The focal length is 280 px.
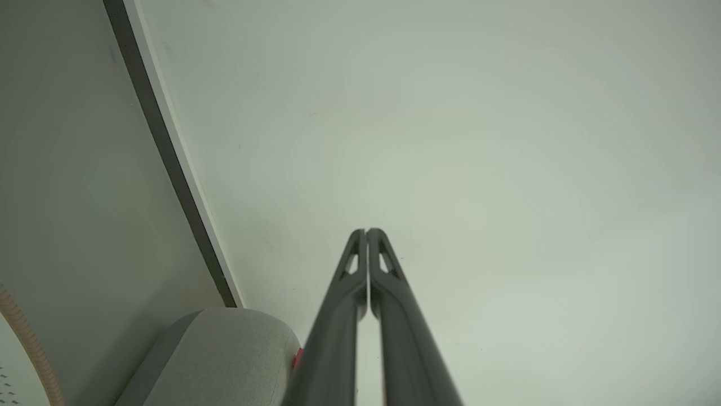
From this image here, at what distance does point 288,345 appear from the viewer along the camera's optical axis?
64.4 cm

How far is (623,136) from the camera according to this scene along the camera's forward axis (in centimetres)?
58.6

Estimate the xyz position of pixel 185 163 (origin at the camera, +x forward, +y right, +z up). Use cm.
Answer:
(65.9, -43.0, 12.6)

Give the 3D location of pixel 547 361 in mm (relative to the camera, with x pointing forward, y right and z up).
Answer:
(1048, 726, -573)

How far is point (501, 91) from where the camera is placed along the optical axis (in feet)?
1.810

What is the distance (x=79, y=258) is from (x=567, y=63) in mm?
977

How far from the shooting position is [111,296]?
1.730 ft

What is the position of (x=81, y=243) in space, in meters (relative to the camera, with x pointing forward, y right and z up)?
(0.467, -0.499, -0.052)

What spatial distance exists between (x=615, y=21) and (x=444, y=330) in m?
0.930

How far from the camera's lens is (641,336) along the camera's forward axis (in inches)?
37.51

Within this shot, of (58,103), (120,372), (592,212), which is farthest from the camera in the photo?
(592,212)

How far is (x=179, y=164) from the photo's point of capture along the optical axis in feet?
2.175

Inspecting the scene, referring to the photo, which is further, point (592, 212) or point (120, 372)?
point (592, 212)

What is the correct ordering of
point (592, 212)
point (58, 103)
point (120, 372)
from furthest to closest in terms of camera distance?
1. point (592, 212)
2. point (120, 372)
3. point (58, 103)

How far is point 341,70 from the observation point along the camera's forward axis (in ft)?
1.784

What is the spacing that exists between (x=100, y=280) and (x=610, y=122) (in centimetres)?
108.8

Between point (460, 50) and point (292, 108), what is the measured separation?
35.3 cm

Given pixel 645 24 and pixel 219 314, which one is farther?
pixel 219 314

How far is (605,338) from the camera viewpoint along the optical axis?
96.2cm

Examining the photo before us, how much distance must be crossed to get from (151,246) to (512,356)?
1.245 meters

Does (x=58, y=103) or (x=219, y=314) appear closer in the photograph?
(x=58, y=103)

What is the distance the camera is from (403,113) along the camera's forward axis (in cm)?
58.3

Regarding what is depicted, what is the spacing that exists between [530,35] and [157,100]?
768 mm
